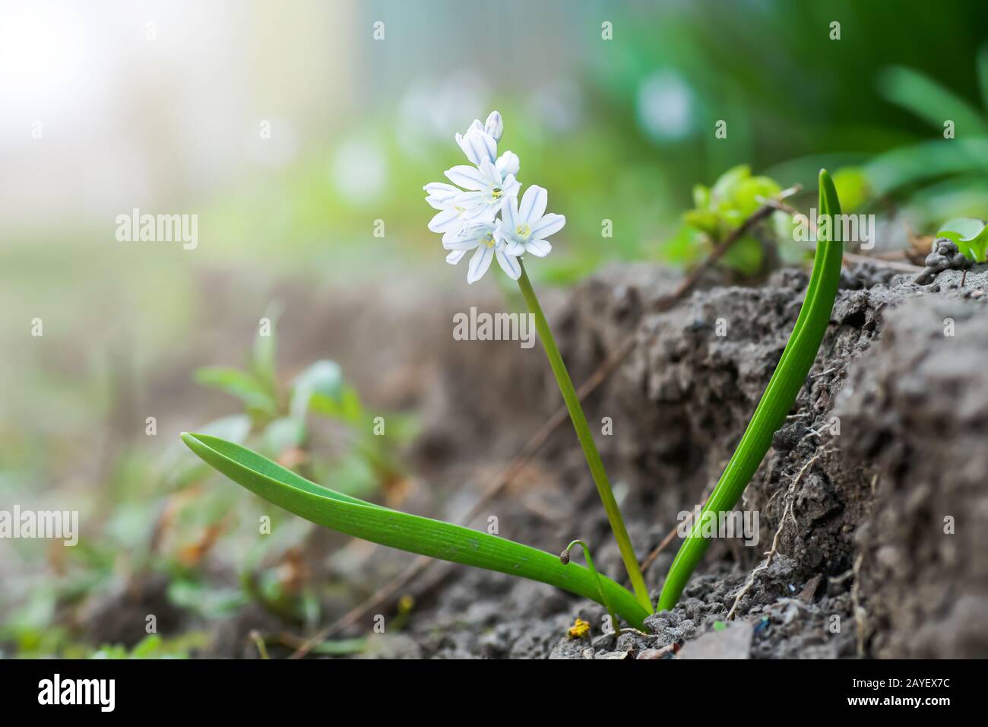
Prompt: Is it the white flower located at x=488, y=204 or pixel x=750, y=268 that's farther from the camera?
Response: pixel x=750, y=268

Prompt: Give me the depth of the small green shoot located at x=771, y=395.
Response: 0.258 meters

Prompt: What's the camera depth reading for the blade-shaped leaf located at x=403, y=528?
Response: 0.253 meters

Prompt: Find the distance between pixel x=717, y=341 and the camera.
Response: 0.319 meters

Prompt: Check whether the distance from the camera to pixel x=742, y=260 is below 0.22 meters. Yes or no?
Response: no

